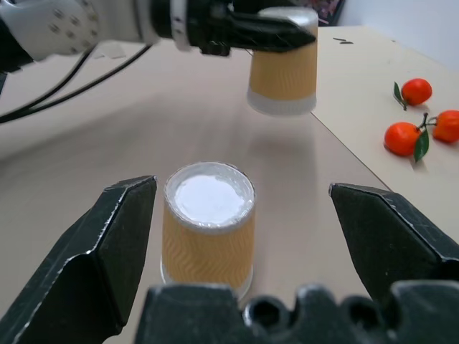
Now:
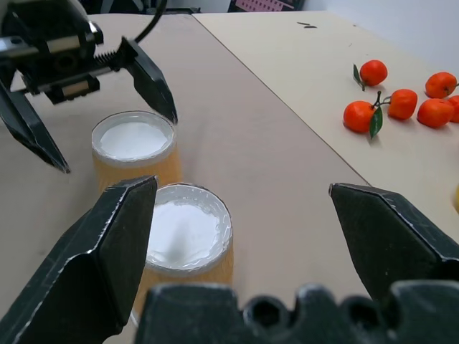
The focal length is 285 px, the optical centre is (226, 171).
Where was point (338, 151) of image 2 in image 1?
[379, 175]
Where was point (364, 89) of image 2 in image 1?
[406, 109]
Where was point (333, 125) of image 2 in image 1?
[373, 147]
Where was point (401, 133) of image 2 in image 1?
[448, 157]
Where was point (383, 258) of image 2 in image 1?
on the gripper
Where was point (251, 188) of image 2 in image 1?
[287, 211]
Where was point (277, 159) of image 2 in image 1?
[314, 181]
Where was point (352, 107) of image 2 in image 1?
[395, 129]
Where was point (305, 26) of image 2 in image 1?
[341, 42]
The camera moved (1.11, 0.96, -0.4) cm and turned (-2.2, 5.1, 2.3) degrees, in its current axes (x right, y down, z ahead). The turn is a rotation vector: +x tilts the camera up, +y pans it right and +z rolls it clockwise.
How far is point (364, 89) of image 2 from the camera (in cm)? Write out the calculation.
In image 1: (406, 109)
Lens distortion: small
Without the rotation = (406, 109) rotated by (2.2, -5.1, -2.3) degrees = (371, 94)
Shift in x = 371 - 364 = 7 px, too small to triangulate
Depth by eye: about 47.2 cm
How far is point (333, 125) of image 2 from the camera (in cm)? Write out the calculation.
In image 1: (373, 147)
Lens distortion: small
Without the rotation = (373, 147) rotated by (2.2, -5.1, -2.3) degrees = (342, 132)
Shift in x = 342 - 333 = 9 px, too small to triangulate
Depth by eye: about 38.3 cm
